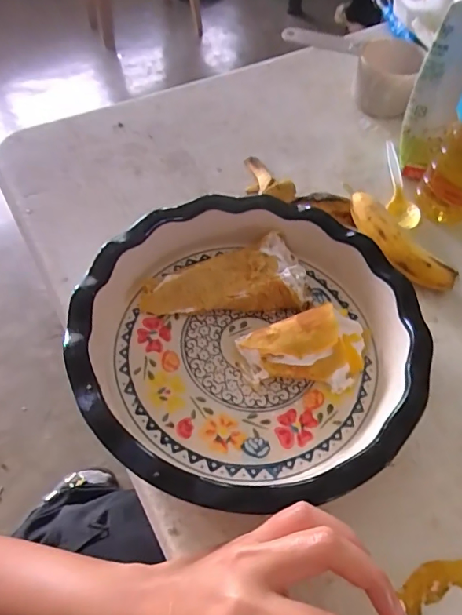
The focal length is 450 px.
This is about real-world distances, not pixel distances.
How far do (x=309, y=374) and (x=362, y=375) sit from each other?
4.6 cm

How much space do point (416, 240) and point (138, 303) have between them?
0.858ft

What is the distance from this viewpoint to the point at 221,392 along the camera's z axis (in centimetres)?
33.9

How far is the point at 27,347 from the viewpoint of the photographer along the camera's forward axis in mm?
1152

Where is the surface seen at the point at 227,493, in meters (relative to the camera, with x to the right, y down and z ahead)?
(-0.002, 0.109, 0.264)

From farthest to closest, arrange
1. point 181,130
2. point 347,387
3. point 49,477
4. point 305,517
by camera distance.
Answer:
point 49,477
point 181,130
point 347,387
point 305,517

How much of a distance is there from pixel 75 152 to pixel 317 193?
10.48 inches

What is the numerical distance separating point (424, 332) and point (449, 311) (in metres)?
0.086

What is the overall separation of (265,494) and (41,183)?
14.80 inches

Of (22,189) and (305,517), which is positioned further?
(22,189)

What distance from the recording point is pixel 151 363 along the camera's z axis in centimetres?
34.8

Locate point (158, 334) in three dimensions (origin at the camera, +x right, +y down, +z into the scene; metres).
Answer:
(-0.058, 0.022, 0.362)

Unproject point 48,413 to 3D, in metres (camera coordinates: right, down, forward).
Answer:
(-0.428, 0.249, 1.055)

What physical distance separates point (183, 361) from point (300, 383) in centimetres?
9.2

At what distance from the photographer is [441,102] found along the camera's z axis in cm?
42.8

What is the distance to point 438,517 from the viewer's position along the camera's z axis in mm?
302

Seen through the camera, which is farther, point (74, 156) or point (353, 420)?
point (74, 156)

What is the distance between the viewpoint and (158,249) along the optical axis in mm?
388

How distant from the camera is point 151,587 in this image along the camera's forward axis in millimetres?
252

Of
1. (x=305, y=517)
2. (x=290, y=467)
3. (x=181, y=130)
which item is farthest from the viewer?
(x=181, y=130)

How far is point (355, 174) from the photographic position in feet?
1.624

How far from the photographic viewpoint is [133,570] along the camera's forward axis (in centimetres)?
27.3
